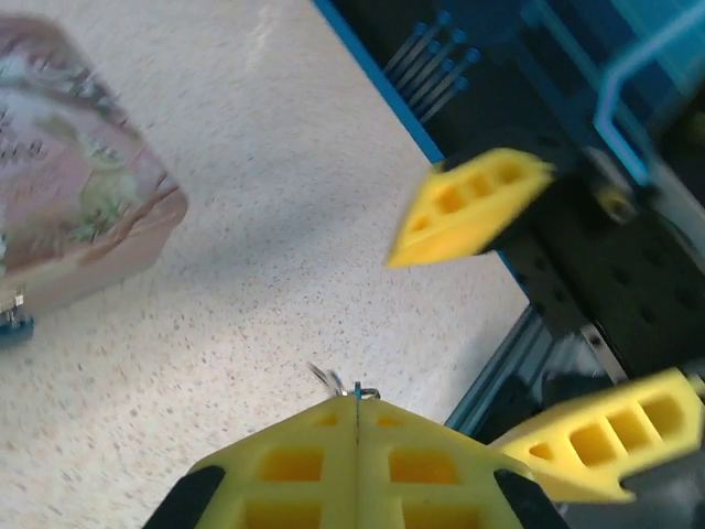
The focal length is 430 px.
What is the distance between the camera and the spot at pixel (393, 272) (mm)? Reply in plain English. It's about 520 millimetres away.
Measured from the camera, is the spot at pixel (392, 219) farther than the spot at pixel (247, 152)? Yes
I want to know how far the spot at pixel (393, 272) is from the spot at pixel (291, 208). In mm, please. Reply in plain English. It's about 145 millimetres.
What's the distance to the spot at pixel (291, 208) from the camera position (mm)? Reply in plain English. 473 millimetres.
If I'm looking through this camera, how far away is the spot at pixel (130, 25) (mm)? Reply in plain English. The depth is 459 millimetres.
